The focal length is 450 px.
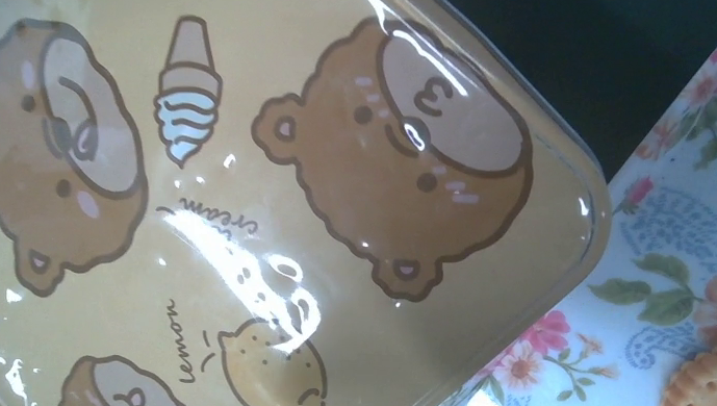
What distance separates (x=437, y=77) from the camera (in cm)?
9.8

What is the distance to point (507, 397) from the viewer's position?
15.9 centimetres

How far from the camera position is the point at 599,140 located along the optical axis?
13.5 centimetres

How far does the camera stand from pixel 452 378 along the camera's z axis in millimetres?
110

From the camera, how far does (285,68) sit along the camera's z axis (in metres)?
0.11

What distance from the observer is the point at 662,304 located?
14.0 cm

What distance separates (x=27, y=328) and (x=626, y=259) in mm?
193

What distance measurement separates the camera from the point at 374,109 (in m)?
0.10

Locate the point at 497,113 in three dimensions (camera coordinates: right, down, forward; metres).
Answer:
(0.030, -0.019, 0.096)

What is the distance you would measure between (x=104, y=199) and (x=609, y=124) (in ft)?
0.50

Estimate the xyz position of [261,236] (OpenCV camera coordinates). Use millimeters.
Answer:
(-25, 9, 118)

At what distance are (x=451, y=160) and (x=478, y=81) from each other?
0.059 ft

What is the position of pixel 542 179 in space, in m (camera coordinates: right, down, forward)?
(0.039, -0.005, 0.096)

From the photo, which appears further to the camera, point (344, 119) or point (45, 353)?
point (45, 353)

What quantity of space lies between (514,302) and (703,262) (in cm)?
7.4

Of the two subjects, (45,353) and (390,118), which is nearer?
(390,118)

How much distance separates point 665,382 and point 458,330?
0.270ft

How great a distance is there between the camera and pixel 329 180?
0.363 ft

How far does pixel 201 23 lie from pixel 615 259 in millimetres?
139

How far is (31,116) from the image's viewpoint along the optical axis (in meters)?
0.13

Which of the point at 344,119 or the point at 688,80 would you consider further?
the point at 688,80
